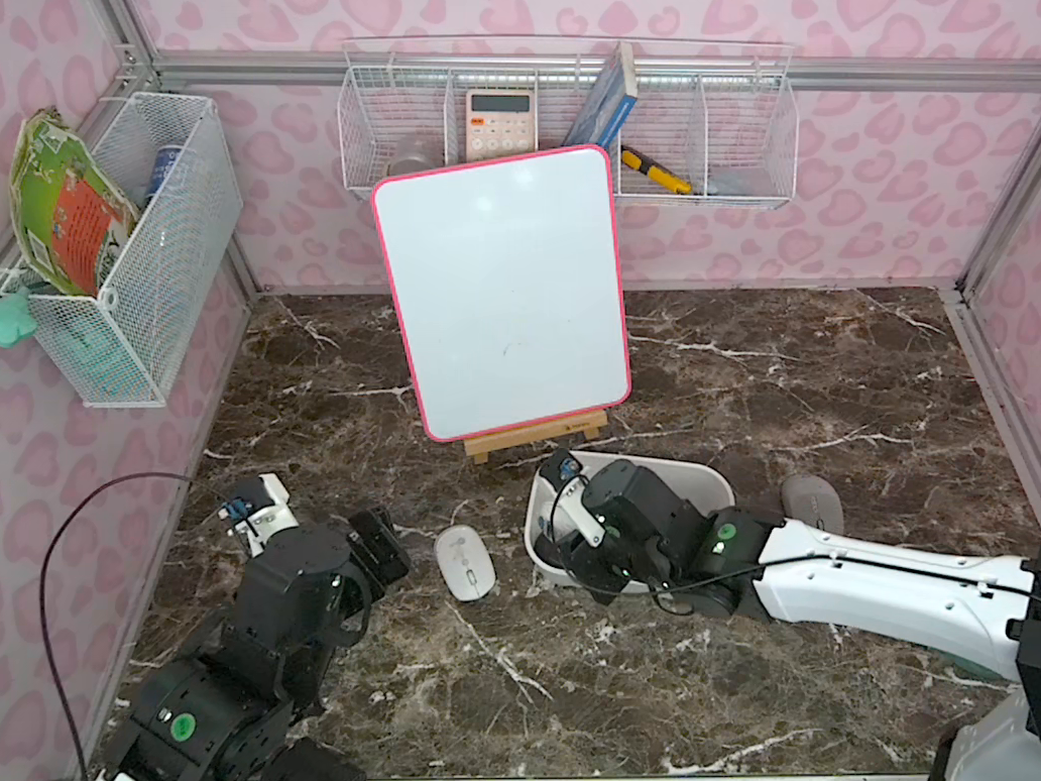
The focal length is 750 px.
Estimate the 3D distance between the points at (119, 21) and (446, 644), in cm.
82.7
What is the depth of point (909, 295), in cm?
122.1
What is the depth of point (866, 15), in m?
0.94
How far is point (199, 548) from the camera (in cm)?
95.3
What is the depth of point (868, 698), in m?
0.83
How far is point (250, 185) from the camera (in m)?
1.12
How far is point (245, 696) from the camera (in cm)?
48.0
